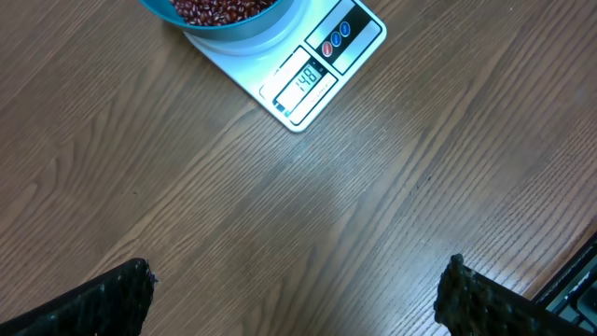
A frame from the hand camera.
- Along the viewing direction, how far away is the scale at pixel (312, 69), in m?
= 0.32
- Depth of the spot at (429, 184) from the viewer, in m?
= 0.33
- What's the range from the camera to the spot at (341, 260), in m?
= 0.33
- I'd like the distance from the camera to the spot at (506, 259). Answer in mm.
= 322
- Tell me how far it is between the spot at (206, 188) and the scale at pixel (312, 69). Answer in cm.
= 17
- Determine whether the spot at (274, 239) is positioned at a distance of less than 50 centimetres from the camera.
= Yep.
